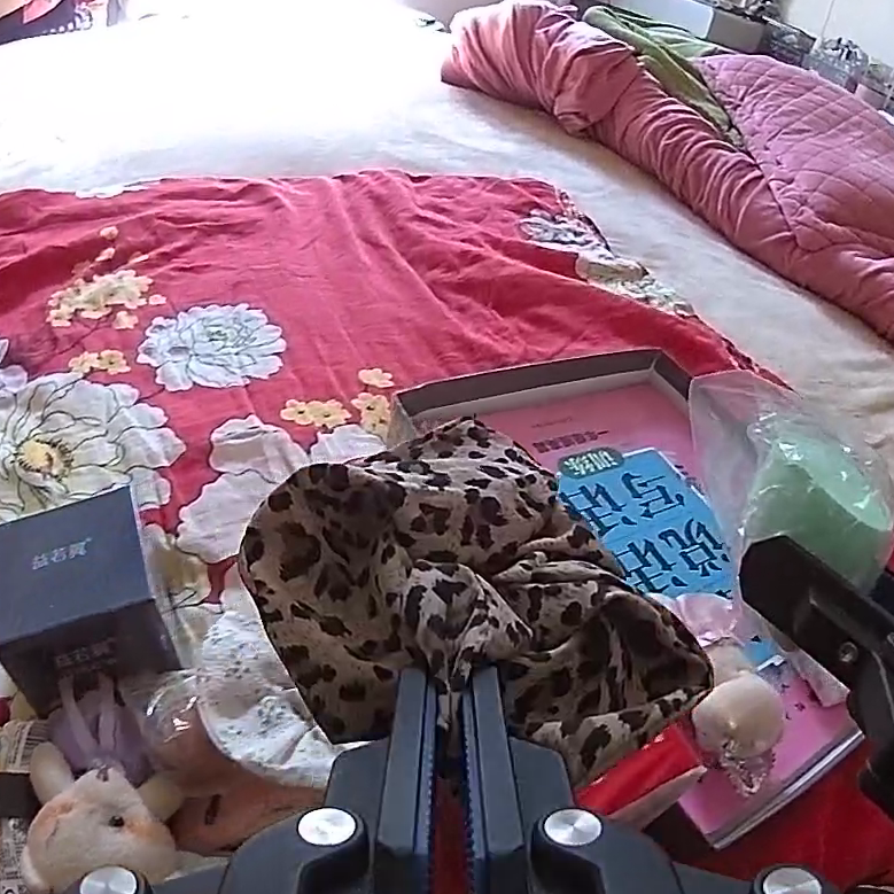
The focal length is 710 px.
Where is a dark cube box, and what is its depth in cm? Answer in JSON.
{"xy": [77, 600], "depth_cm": 24.6}
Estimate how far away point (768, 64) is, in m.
1.001
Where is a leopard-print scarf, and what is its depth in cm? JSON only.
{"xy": [450, 577], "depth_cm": 12.6}
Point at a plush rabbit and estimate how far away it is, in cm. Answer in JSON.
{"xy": [106, 818], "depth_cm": 20.3}
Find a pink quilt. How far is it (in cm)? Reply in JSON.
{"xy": [863, 210], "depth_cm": 72.8}
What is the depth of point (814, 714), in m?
0.334
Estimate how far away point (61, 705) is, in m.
0.259
